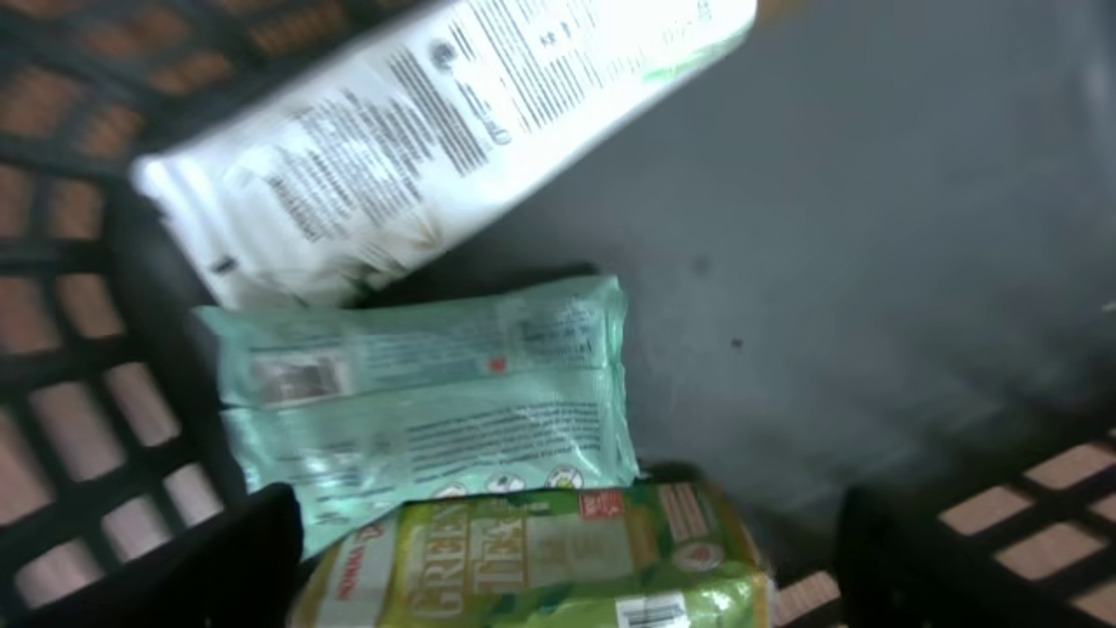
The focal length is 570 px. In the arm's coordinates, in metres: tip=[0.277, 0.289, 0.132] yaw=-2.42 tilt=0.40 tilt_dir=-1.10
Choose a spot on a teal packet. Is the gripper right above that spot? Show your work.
Teal packet: at (440, 400)
Spot straight below the gripper: (527, 403)
Error right in the image ≈ -0.028 m
Error up in the image ≈ 0.002 m
Image right, in the arm's axes = (cos(yaw), sin(yaw)) = (cos(-2.42), sin(-2.42)) = (-0.751, -0.661)
Image up, in the arm's axes = (-sin(yaw), cos(yaw)) = (0.661, -0.751)
Move = error right × image right + error up × image up = -0.028 × (-0.751, -0.661) + 0.002 × (0.661, -0.751) = (0.022, 0.017) m
New position = tip + move = (0.277, 0.289) + (0.022, 0.017) = (0.299, 0.306) m
Distance to move = √(0.022² + 0.017²) = 0.028 m
Lined up (within 0.02 m)? 0.028 ≥ 0.02, so no
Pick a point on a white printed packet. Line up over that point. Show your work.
White printed packet: at (367, 168)
Spot straight below the gripper: (527, 403)
Error right in the image ≈ -0.049 m
Error up in the image ≈ 0.072 m
Image right, in the arm's axes = (cos(yaw), sin(yaw)) = (cos(-2.42), sin(-2.42)) = (-0.751, -0.661)
Image up, in the arm's axes = (-sin(yaw), cos(yaw)) = (0.661, -0.751)
Move = error right × image right + error up × image up = -0.049 × (-0.751, -0.661) + 0.072 × (0.661, -0.751) = (0.084, -0.022) m
New position = tip + move = (0.277, 0.289) + (0.084, -0.022) = (0.361, 0.267) m
Distance to move = √(0.084² + (-0.022)²) = 0.087 m
Already lined up (within 0.02 m)? 0.087 ≥ 0.02, so no
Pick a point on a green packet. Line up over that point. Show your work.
Green packet: at (633, 557)
Spot straight below the gripper: (527, 403)
Error right in the image ≈ 0.031 m
Error up in the image ≈ -0.043 m
Image right, in the arm's axes = (cos(yaw), sin(yaw)) = (cos(-2.42), sin(-2.42)) = (-0.751, -0.661)
Image up, in the arm's axes = (-sin(yaw), cos(yaw)) = (0.661, -0.751)
Move = error right × image right + error up × image up = 0.031 × (-0.751, -0.661) + (-0.043) × (0.661, -0.751) = (-0.052, 0.012) m
New position = tip + move = (0.277, 0.289) + (-0.052, 0.012) = (0.225, 0.301) m
Distance to move = √((-0.052)² + 0.012²) = 0.053 m
Already lined up (within 0.02 m)? 0.053 ≥ 0.02, so no
